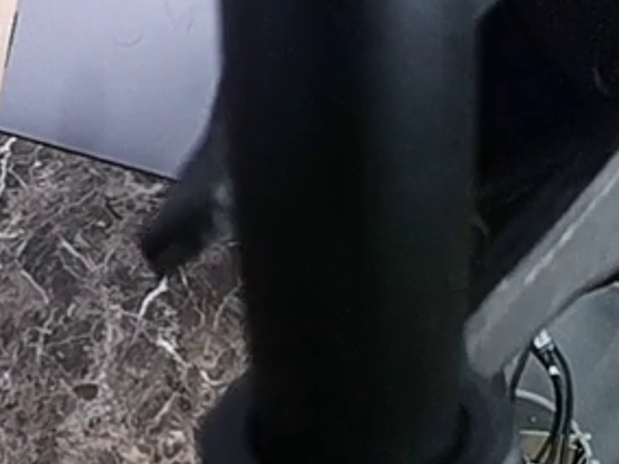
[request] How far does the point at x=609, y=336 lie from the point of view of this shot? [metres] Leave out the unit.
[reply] 0.726
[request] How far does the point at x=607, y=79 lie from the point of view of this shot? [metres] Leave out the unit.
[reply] 0.119
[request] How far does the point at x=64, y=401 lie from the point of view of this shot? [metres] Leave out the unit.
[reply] 0.465
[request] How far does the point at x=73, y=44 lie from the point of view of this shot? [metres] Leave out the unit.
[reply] 0.731
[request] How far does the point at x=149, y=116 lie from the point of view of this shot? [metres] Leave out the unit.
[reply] 0.769
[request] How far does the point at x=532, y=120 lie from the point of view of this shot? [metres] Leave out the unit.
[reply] 0.132
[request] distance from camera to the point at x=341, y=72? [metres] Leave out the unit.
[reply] 0.030
